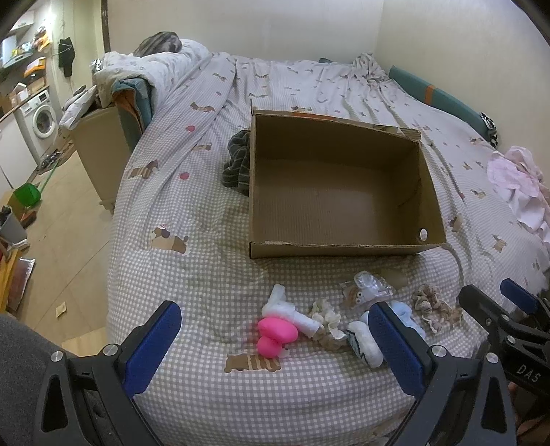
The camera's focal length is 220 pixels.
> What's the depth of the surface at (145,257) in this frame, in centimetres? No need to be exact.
That's 29 centimetres.
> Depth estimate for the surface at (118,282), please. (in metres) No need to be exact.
0.26 metres or so.
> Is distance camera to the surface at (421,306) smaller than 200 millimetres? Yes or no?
No
